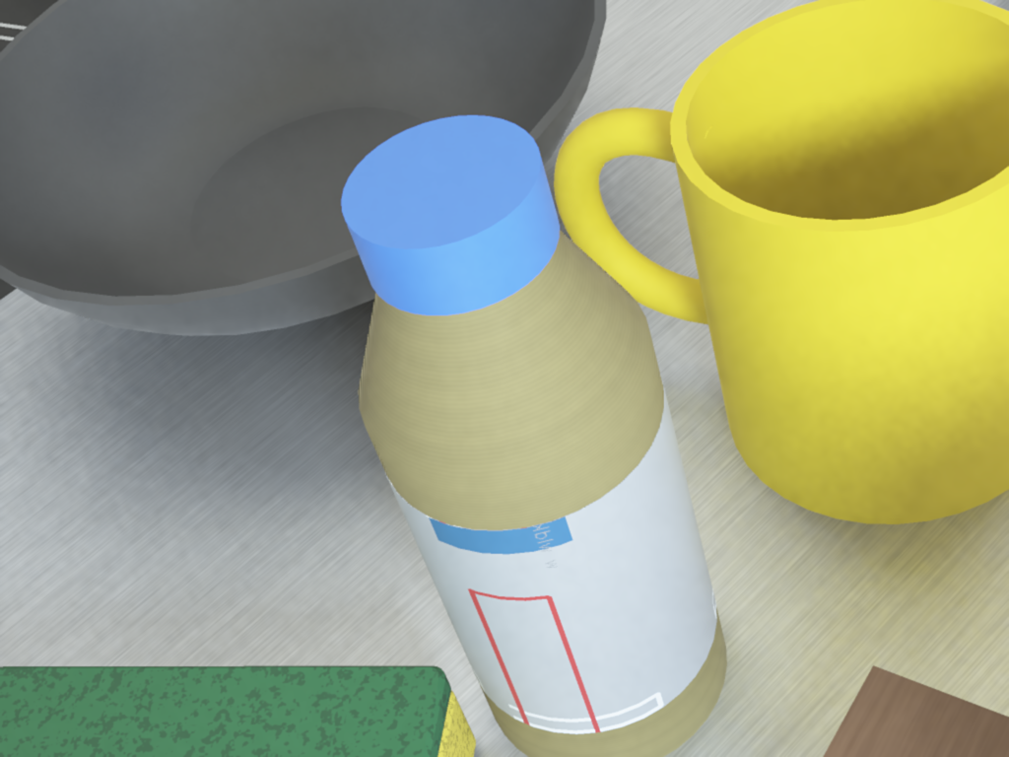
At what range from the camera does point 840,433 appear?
0.308 m

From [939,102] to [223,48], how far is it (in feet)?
0.789

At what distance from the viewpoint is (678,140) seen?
298mm

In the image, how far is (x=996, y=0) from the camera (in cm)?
43.9

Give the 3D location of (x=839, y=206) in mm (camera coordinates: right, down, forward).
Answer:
(75, -38, 353)

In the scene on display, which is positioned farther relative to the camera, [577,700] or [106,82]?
[106,82]

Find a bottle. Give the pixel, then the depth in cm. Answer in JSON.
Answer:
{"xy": [531, 447], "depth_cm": 23.8}

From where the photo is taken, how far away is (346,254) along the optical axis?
351mm

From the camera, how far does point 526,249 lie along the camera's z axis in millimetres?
226

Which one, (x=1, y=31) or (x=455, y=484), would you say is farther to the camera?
(x=1, y=31)

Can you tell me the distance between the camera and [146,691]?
307 mm

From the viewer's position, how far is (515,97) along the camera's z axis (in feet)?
1.445

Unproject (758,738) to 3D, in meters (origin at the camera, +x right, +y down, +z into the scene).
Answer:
(0.048, 0.068, 0.298)

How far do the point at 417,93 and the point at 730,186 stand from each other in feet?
0.523

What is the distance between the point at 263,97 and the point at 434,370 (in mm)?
268

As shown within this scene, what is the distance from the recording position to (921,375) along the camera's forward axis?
0.293 m

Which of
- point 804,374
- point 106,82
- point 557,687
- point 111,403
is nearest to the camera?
point 557,687
